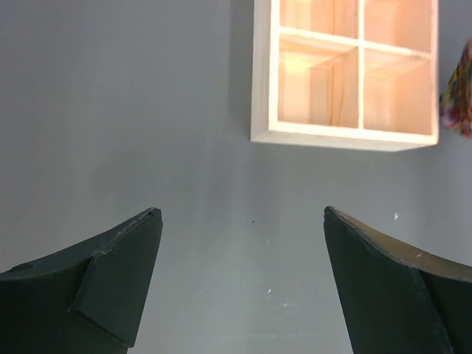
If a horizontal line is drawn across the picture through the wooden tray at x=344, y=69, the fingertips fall below it.
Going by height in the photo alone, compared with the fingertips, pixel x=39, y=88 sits higher.
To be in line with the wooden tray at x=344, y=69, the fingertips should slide 9.1 cm to the right.
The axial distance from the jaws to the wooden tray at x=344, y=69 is 15.8 cm.
